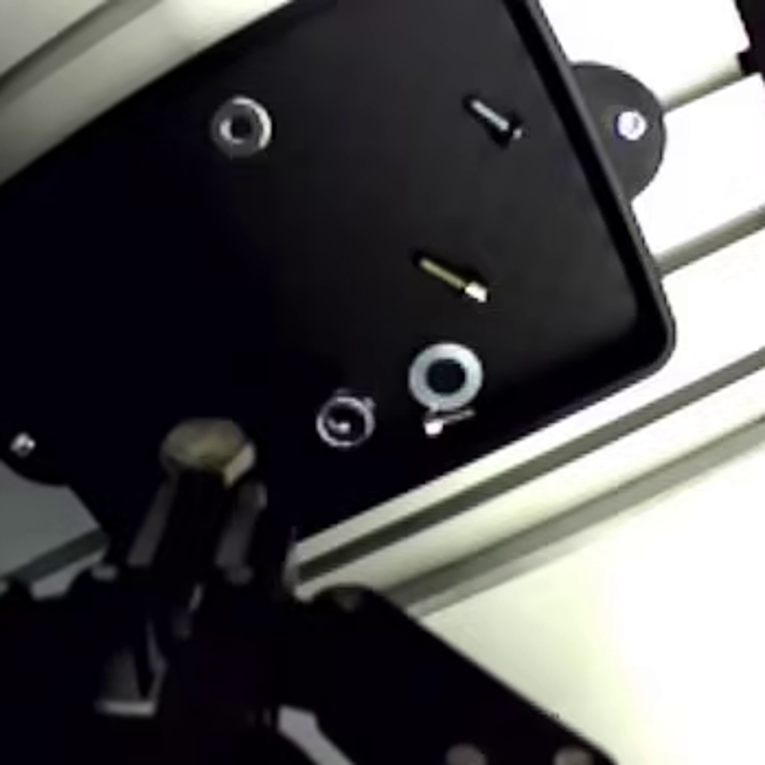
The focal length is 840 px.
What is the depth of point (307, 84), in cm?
22.5
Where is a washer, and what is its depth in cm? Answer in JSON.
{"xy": [457, 356], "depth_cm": 26.4}
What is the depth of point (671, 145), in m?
0.24
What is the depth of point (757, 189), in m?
0.24
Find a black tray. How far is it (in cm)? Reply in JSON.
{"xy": [176, 281], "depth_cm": 25.3}
